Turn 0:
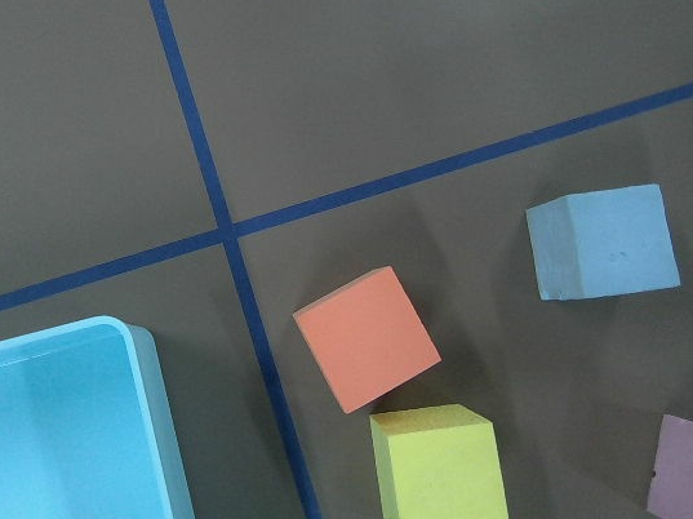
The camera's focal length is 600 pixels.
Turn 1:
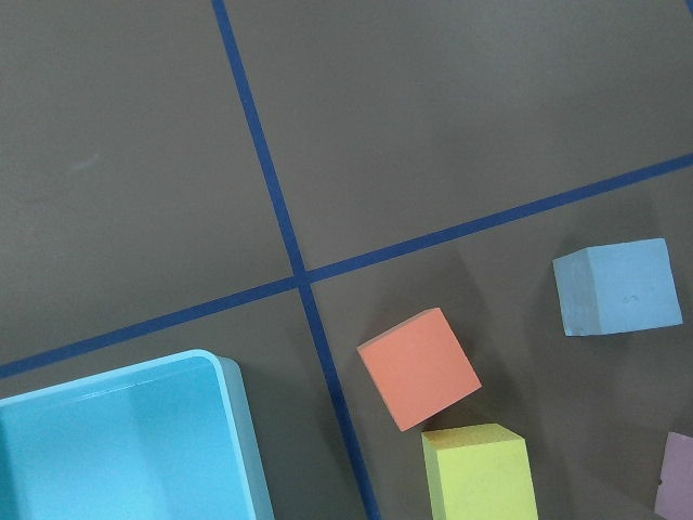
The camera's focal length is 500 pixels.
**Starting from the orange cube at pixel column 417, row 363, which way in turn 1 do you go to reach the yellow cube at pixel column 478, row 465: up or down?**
Down

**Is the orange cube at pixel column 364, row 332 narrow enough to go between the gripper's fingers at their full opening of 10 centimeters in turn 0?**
Yep

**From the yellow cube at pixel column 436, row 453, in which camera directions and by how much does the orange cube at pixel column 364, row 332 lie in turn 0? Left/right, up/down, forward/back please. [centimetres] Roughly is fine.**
4 centimeters to the left / 6 centimeters up / 1 centimeter forward

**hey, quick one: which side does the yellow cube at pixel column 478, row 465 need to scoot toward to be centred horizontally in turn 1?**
Left

